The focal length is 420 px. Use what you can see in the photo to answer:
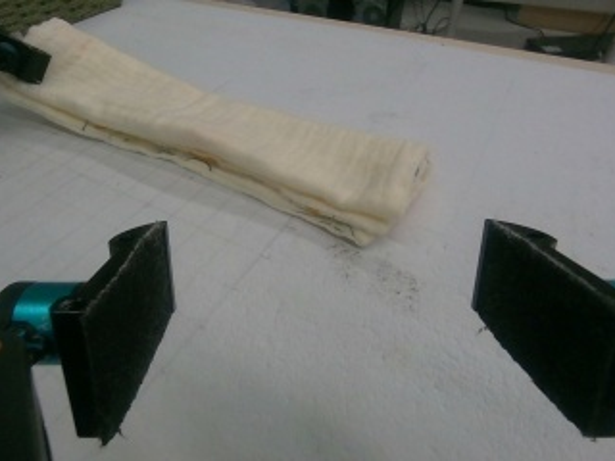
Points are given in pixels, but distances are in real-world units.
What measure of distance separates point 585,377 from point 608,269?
0.534 feet

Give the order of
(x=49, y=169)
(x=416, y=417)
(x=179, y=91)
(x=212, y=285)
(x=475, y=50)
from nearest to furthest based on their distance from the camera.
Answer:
(x=416, y=417), (x=212, y=285), (x=49, y=169), (x=179, y=91), (x=475, y=50)

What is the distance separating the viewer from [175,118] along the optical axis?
25.3 cm

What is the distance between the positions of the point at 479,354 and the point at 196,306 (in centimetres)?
12.0

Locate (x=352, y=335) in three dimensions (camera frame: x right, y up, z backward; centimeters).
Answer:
(1.8, -4.4, -17.6)

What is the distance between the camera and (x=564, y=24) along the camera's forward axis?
2.08 meters

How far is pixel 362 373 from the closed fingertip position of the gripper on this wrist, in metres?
0.07

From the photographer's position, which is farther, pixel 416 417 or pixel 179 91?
pixel 179 91

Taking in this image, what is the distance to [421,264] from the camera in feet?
0.67

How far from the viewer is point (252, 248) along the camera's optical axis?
8.30 inches

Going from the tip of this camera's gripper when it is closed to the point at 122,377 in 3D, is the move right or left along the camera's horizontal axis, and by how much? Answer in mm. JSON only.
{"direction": "left", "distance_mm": 34}

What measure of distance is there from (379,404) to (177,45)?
387 millimetres

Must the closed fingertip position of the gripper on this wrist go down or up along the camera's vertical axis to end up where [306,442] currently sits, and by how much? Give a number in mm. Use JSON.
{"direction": "down", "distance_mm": 67}

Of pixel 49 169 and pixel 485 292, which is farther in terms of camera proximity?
pixel 49 169

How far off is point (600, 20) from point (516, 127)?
218.2 centimetres

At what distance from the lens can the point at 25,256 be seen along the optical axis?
0.20m

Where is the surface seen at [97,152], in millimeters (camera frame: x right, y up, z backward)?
(-142, 52, -271)

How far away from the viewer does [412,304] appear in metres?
0.19

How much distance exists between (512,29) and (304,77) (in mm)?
2347

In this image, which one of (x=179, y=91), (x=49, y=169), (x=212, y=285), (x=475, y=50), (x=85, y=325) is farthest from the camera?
(x=475, y=50)

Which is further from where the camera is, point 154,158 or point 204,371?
point 154,158

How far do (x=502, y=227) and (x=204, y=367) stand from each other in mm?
122

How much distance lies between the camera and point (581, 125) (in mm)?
298

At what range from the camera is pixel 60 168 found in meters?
0.26

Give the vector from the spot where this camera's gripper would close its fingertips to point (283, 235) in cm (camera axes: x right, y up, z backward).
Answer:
(-1.4, 0.4, -10.5)

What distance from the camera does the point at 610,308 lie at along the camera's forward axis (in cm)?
6.8

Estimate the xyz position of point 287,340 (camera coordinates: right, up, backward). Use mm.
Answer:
(-9, -46, -173)
